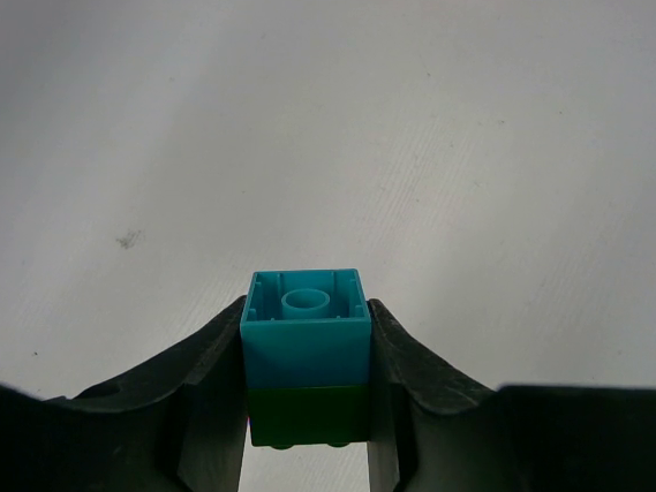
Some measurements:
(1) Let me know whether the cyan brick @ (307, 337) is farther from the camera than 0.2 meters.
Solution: No
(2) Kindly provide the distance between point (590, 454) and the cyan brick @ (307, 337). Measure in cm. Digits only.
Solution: 8.1
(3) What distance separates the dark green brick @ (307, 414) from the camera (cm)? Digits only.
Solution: 11.5
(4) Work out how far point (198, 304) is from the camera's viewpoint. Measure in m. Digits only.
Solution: 0.337
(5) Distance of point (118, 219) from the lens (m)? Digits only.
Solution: 0.355
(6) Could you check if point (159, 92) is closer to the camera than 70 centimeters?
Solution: Yes
